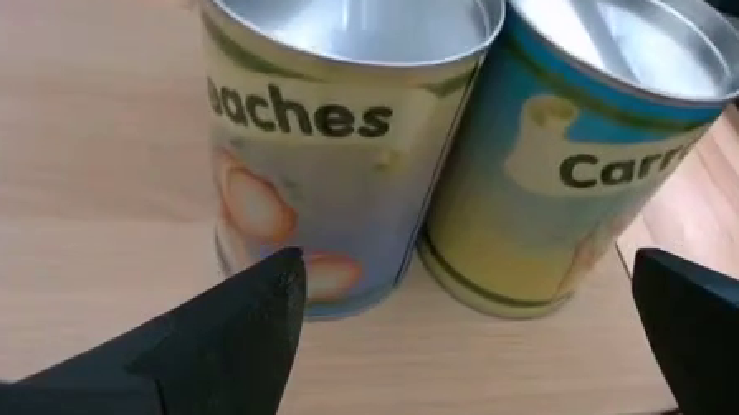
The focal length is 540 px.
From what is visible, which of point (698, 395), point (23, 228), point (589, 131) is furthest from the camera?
point (23, 228)

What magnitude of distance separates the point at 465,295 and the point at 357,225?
6.5cm

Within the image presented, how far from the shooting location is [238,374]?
0.08 metres

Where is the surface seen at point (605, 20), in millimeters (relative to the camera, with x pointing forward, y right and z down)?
(132, 62, -49)

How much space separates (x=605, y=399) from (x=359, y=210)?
10.8 cm

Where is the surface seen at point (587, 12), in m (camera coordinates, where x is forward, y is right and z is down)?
(0.133, 0.057, -0.051)

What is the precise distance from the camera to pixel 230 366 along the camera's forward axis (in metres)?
0.08

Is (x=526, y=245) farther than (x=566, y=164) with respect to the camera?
Yes

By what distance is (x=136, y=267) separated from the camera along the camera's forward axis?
174mm

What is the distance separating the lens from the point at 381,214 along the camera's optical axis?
0.430 ft

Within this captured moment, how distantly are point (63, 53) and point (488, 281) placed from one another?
0.19 metres

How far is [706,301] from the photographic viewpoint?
7.9 cm

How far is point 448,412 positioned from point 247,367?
9.5cm

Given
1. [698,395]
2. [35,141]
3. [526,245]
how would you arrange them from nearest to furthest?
[698,395], [526,245], [35,141]

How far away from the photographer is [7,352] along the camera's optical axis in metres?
0.15

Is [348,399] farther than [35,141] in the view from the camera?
No

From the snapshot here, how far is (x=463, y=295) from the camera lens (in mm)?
181

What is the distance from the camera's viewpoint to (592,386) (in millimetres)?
172

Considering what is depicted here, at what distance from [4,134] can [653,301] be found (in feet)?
0.69

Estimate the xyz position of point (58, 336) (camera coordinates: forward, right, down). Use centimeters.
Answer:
(15.7, -8.4, 3.5)

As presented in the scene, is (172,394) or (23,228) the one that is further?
(23,228)

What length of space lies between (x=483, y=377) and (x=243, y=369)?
0.350 ft

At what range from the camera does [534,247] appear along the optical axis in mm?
154
